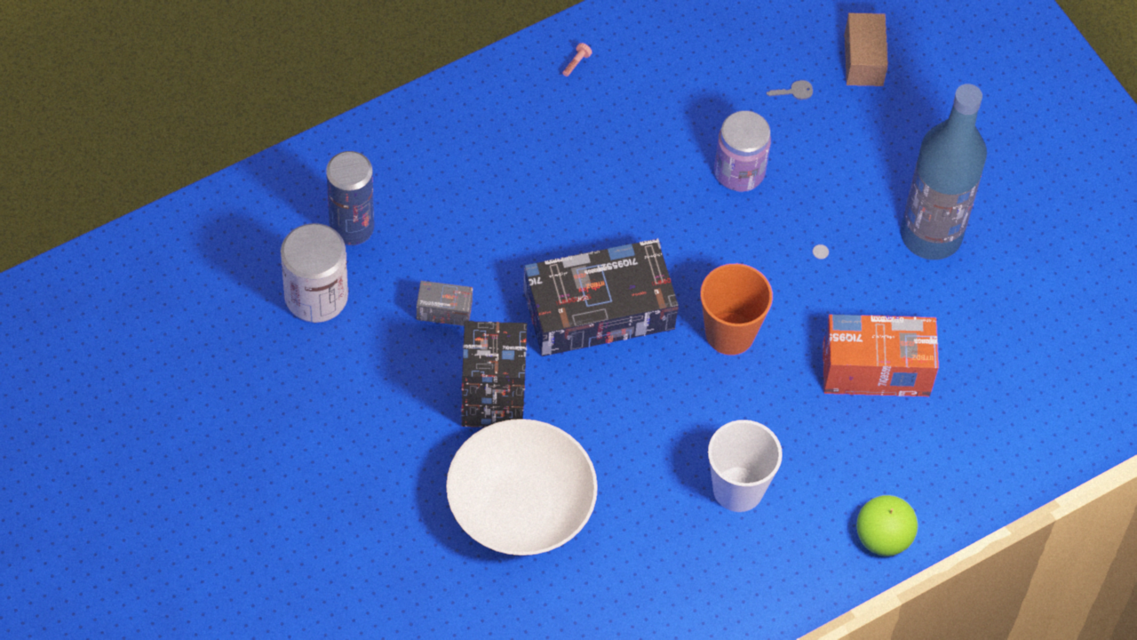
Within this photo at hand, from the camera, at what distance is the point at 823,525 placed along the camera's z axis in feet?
11.72

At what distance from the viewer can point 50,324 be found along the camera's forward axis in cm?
366.0

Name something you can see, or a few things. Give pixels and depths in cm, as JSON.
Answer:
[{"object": "cup", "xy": [734, 307], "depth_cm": 368.7}, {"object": "bottle", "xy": [945, 180], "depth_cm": 359.1}]

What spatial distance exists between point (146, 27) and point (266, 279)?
3.510 feet

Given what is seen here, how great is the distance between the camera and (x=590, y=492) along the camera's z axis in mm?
3535

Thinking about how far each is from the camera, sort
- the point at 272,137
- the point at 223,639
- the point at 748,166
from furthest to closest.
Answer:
the point at 272,137, the point at 748,166, the point at 223,639

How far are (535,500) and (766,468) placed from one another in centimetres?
26.4

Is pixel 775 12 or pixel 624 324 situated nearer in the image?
pixel 624 324

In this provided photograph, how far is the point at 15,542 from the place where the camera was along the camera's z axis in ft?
11.56

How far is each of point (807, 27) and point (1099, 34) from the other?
957 millimetres

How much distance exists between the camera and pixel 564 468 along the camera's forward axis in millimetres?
3573

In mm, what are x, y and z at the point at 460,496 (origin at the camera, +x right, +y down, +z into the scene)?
(-122, 199, 3542)

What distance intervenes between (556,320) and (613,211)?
206mm

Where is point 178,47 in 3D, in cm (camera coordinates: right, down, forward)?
(-57.6, -40.2, 464.5)

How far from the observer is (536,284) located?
364.1cm

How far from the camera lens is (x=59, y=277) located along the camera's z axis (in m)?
3.69

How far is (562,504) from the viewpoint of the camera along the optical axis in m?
3.56
